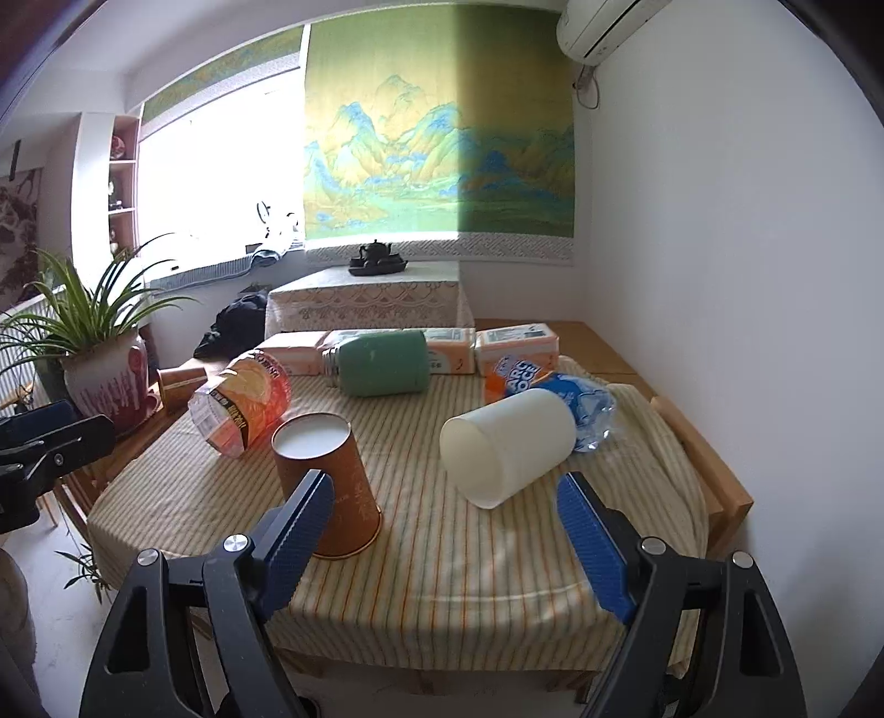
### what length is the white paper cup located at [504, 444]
110 mm

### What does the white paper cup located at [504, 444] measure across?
66 mm

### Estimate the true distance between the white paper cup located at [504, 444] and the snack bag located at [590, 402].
103 mm

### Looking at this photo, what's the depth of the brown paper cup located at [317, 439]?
196 mm

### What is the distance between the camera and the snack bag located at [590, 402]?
274 mm

